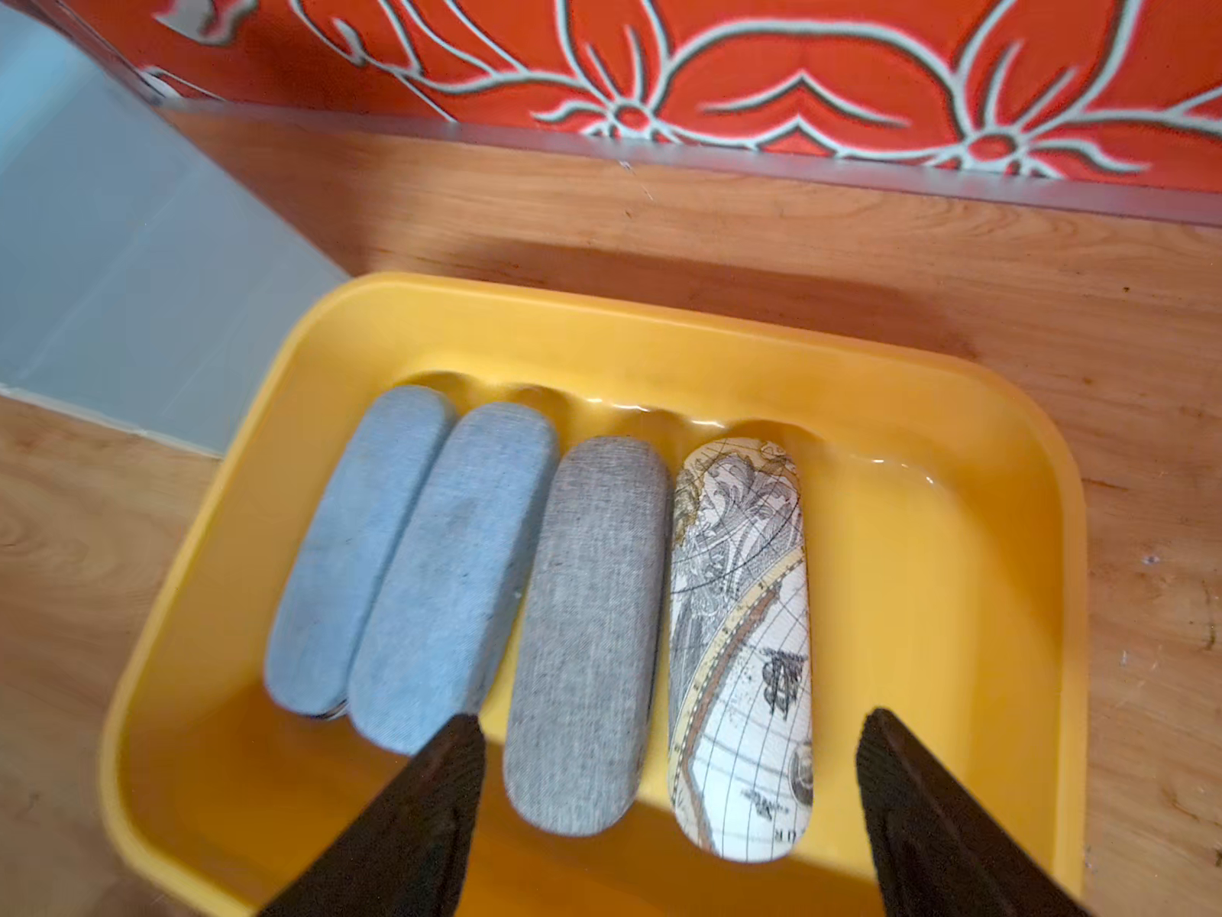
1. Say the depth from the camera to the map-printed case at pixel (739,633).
approximately 212 mm
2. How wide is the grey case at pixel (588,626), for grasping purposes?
approximately 63 mm
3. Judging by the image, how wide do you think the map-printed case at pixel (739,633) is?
approximately 58 mm
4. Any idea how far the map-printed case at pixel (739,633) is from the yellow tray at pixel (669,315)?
approximately 130 mm
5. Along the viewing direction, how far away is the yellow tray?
approximately 227 mm
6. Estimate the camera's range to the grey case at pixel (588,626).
approximately 222 mm
